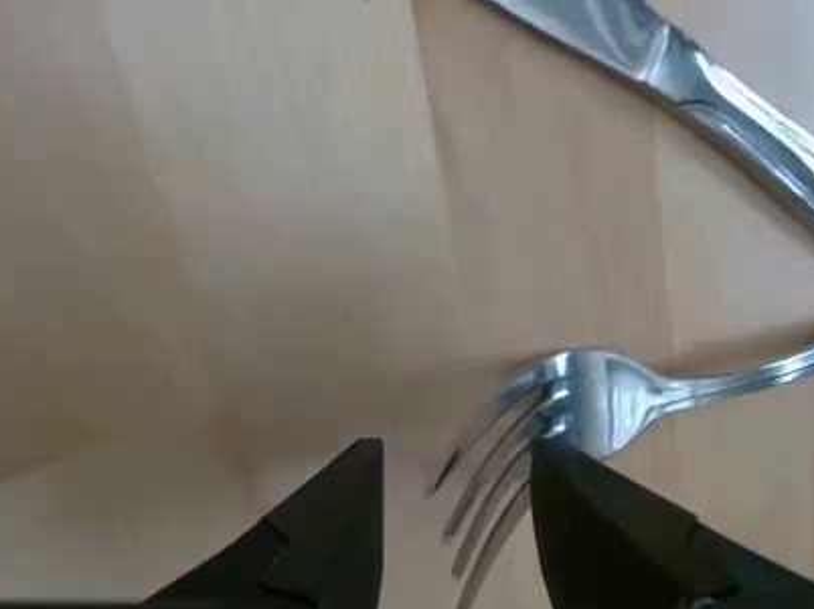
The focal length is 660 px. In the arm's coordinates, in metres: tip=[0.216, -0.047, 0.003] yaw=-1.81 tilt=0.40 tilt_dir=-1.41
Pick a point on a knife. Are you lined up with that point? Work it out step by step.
Knife: pixel (727, 120)
Going straight down, the gripper lands at: (431, 446)
Error right in the image ≈ 0.065 m
Error up in the image ≈ 0.061 m
Image right, in the arm's axes = (cos(yaw), sin(yaw)) = (cos(-1.81), sin(-1.81)) = (-0.237, -0.972)
Image up, in the arm's axes = (-sin(yaw), cos(yaw)) = (0.972, -0.237)
Move = error right * image right + error up * image up = 0.065 * (-0.237, -0.972) + 0.061 * (0.972, -0.237) = (0.044, -0.078) m
Goal = tip + move = (0.216, -0.047) + (0.044, -0.078) = (0.260, -0.125) m
Distance to move = sqrt(0.044^2 + (-0.078)^2) = 0.090 m
Lined up (within 0.02 m)? 0.090 >= 0.02, so no
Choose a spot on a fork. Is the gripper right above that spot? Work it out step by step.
Fork: pixel (644, 393)
Going straight down, the gripper lands at: (431, 446)
Error right in the image ≈ 0.051 m
Error up in the image ≈ 0.004 m
Image right, in the arm's axes = (cos(yaw), sin(yaw)) = (cos(-1.81), sin(-1.81)) = (-0.237, -0.972)
Image up, in the arm's axes = (-sin(yaw), cos(yaw)) = (0.972, -0.237)
Move = error right * image right + error up * image up = 0.051 * (-0.237, -0.972) + 0.004 * (0.972, -0.237) = (-0.008, -0.051) m
Goal = tip + move = (0.216, -0.047) + (-0.008, -0.051) = (0.208, -0.098) m
Distance to move = sqrt((-0.008)^2 + (-0.051)^2) = 0.052 m
Lined up (within 0.02 m)? 0.052 >= 0.02, so no
